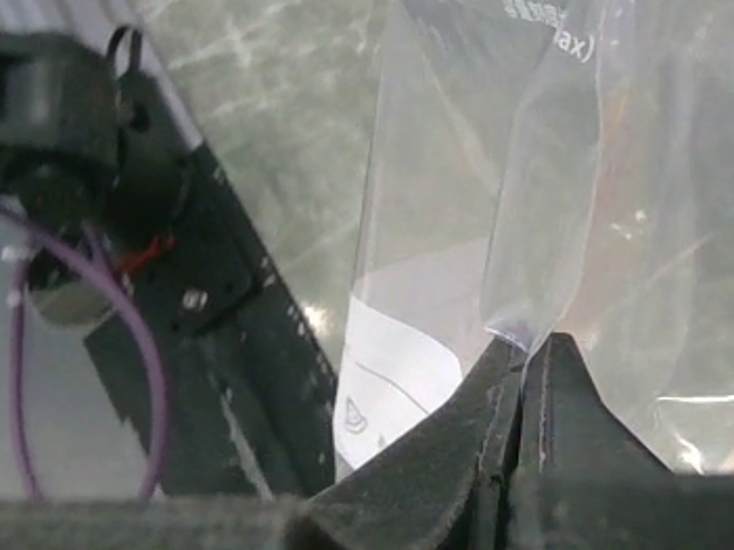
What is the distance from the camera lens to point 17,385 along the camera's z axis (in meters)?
0.628

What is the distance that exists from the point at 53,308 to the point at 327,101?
21.4 centimetres

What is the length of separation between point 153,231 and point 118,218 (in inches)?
1.04

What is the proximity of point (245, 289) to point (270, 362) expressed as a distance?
47 mm

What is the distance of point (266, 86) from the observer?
62.0cm

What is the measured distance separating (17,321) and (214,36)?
224 mm

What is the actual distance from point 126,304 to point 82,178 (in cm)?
8.5

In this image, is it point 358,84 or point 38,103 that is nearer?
point 38,103

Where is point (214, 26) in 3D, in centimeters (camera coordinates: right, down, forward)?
(-10.1, -17.2, 65.5)

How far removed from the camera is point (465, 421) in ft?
0.334

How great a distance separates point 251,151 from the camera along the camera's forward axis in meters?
0.607

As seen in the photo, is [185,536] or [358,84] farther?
[358,84]

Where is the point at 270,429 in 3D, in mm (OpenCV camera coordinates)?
(-51, 87, 542)

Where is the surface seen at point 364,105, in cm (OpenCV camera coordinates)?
(0.1, -10.6, 58.0)

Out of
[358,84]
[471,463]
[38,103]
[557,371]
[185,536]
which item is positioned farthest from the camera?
[358,84]

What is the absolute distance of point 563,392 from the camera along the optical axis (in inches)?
4.29

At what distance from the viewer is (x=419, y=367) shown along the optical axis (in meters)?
0.187

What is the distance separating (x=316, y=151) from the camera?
1.926ft

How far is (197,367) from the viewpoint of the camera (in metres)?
0.572

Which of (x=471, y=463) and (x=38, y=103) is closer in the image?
(x=471, y=463)

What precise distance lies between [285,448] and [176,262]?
140 mm

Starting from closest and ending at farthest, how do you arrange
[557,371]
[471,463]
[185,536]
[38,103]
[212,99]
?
[185,536], [471,463], [557,371], [38,103], [212,99]

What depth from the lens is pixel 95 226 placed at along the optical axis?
57.2 centimetres
